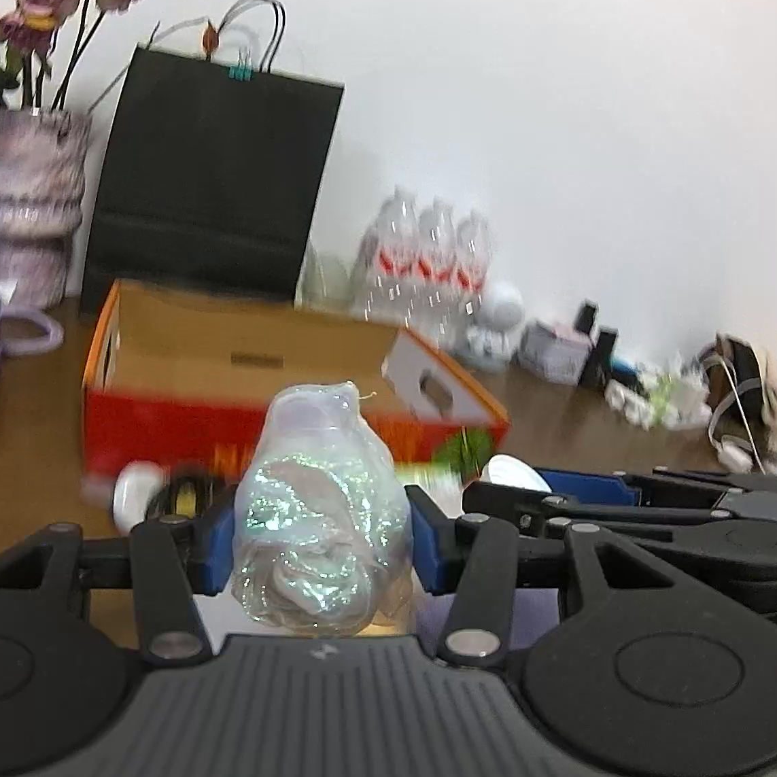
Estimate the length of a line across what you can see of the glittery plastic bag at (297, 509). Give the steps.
Actual span: about 4.5 cm
Endpoints: (235, 509), (409, 509)
Span in pixels = 409 - 235 = 174 px
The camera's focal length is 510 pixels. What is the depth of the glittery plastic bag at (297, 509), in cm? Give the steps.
Depth = focal length * actual span / span in pixels = 510 * 4.5 / 174 = 13.2 cm
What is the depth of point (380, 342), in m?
0.581
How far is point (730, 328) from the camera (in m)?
1.008
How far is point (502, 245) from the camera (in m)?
0.771
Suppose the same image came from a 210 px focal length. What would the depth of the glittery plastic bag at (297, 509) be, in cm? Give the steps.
Depth = focal length * actual span / span in pixels = 210 * 4.5 / 174 = 5.4 cm
